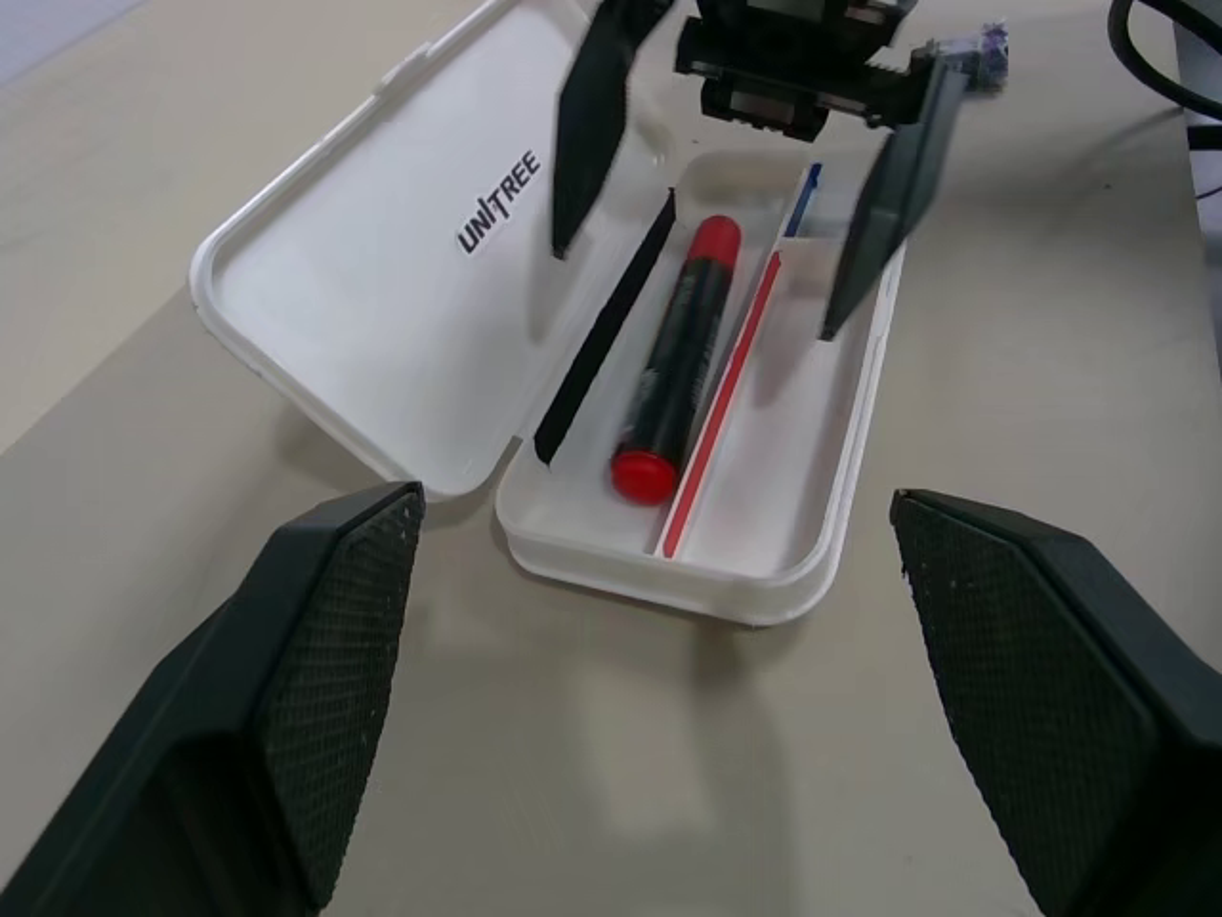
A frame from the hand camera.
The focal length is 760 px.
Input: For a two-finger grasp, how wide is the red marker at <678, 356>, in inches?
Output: 0.7in
